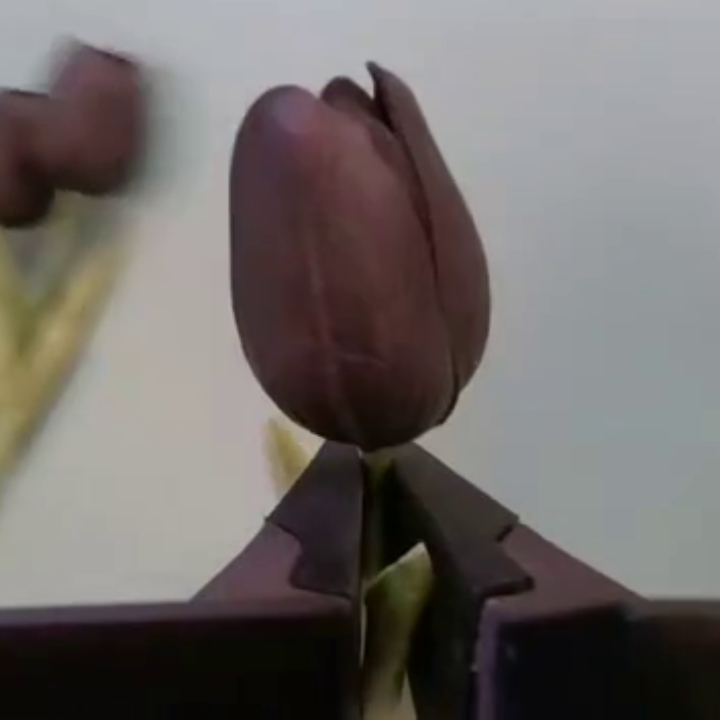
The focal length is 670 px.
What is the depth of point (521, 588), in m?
0.060
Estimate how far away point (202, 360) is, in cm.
21.7
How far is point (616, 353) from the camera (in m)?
0.167
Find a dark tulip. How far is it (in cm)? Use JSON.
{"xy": [360, 272], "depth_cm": 7.6}
